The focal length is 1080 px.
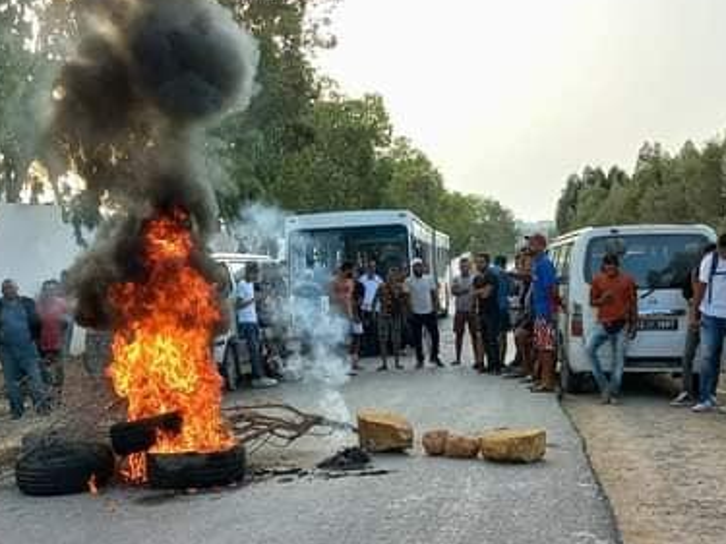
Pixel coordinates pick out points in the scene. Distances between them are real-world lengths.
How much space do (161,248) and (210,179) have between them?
1.25 metres

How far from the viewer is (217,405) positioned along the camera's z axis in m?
8.63

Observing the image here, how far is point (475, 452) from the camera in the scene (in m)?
8.50

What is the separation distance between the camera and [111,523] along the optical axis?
6.70m

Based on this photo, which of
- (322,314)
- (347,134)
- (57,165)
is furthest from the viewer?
(347,134)

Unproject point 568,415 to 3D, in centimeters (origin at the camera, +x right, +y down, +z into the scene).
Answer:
(205, 143, 1096)

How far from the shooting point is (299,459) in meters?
8.80

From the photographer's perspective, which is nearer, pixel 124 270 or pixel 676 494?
pixel 676 494

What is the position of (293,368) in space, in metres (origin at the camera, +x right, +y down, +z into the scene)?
(-1.06, 1.47, 16.34)

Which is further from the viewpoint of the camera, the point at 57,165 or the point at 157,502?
the point at 57,165

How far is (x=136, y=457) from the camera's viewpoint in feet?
26.6

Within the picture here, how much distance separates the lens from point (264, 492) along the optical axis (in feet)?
24.6

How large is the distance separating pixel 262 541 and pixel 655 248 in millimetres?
7728

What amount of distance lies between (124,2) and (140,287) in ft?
8.99

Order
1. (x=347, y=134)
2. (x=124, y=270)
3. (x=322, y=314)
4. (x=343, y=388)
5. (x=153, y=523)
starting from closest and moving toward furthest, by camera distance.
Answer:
1. (x=153, y=523)
2. (x=124, y=270)
3. (x=343, y=388)
4. (x=322, y=314)
5. (x=347, y=134)

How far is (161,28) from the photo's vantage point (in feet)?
31.1

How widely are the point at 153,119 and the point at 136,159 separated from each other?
42cm

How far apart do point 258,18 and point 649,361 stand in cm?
1915

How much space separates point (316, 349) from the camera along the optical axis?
17096 millimetres

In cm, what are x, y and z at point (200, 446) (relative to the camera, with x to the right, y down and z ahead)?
(-124, 132, 815)

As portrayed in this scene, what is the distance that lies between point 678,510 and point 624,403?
5.26 m

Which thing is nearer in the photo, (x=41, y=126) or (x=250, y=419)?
(x=250, y=419)

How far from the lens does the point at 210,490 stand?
301 inches
